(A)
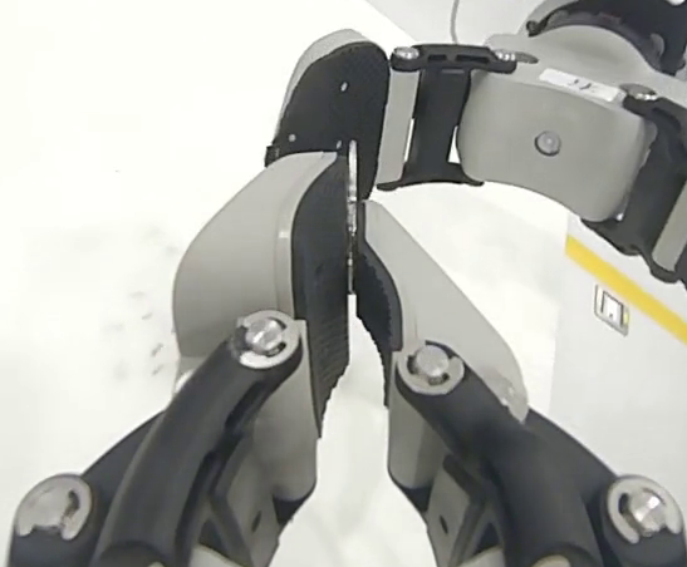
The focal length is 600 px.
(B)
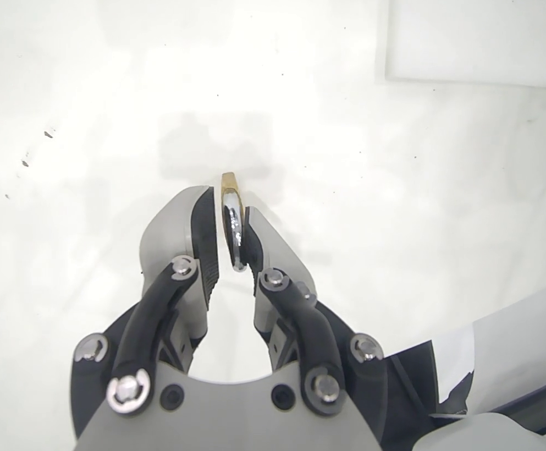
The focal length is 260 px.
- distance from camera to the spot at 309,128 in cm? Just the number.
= 15.8
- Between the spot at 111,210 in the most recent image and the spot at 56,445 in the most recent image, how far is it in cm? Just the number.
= 25.3
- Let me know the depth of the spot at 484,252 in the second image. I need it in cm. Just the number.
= 22.0
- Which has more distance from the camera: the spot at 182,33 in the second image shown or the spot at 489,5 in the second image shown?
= spot at 489,5 in the second image shown
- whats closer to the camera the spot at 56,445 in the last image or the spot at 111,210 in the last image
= spot at 111,210 in the last image
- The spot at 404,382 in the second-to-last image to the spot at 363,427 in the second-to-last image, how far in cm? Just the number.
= 26.4
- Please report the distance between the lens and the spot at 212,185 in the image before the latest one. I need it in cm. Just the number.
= 36.9
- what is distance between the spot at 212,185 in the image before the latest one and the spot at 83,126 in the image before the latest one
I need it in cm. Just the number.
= 8.0
